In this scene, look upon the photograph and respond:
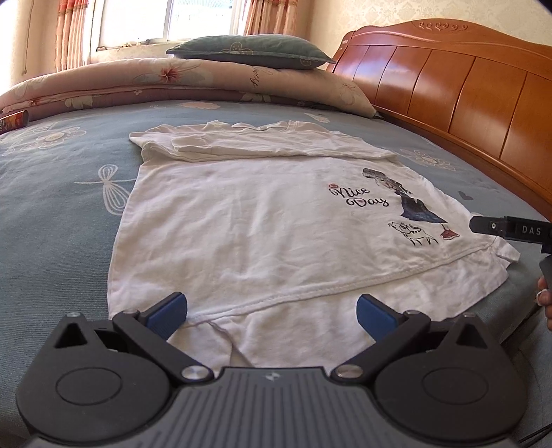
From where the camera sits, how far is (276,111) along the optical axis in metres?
0.80

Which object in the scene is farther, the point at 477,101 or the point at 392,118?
the point at 392,118

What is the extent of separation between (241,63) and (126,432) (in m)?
1.17

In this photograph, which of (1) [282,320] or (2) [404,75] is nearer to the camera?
(1) [282,320]

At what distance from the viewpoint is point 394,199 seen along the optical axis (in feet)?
1.05

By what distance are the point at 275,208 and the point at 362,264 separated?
0.326 feet

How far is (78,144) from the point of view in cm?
37.1

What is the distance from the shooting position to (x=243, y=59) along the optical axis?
0.94 metres

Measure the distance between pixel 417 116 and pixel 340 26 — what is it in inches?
52.64

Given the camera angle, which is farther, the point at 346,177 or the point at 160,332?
the point at 346,177

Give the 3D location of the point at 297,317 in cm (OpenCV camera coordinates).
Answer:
(1.3, 5.7, 15.2)

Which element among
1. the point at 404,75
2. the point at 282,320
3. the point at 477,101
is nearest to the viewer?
the point at 282,320

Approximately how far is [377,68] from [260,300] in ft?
4.97

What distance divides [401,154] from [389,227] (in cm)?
42.4

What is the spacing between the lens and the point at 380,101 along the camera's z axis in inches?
47.07

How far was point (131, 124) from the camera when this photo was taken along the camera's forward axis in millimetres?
493

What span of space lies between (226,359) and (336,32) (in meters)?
2.40

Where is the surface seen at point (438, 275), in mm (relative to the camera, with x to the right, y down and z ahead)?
(151, 47, 206)

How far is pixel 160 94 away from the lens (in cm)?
84.0

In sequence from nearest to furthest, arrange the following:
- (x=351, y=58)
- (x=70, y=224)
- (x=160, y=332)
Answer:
(x=160, y=332) → (x=70, y=224) → (x=351, y=58)

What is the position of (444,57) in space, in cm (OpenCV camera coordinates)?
(75.6, -75.5, 80.9)

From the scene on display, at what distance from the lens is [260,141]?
0.44m

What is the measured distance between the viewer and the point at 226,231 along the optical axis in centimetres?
21.2
